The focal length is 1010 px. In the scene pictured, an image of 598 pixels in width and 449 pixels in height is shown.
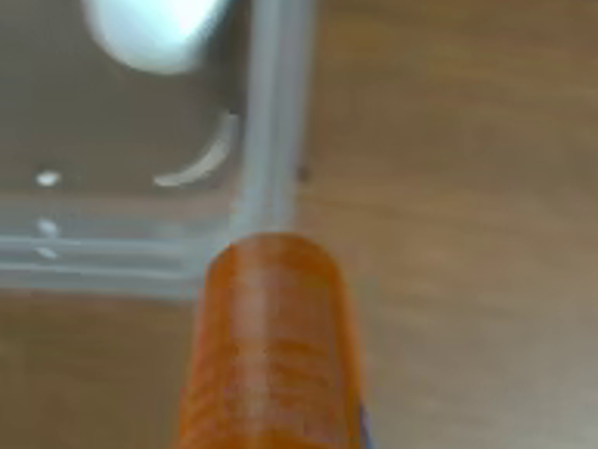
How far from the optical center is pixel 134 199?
0.323m

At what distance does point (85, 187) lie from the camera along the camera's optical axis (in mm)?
322

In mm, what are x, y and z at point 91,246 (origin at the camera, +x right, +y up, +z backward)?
(-68, -7, -325)

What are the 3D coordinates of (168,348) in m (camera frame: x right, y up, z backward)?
(-0.043, -0.041, -0.329)

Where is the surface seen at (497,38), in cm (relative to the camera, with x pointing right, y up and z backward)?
(5.9, 5.5, -31.9)

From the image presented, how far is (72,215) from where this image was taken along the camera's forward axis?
1.061 feet

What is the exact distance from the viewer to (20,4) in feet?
1.034

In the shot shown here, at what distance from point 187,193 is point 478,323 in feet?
0.337

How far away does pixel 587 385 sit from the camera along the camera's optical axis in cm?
33.2

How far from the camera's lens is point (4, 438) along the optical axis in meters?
0.333

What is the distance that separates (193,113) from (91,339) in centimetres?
8.1

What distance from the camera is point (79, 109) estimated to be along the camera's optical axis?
32.0 cm

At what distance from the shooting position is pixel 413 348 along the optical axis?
12.98 inches

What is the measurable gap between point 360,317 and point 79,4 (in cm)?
13.2

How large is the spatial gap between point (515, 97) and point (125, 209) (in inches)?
4.97

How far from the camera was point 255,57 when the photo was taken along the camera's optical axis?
318 mm
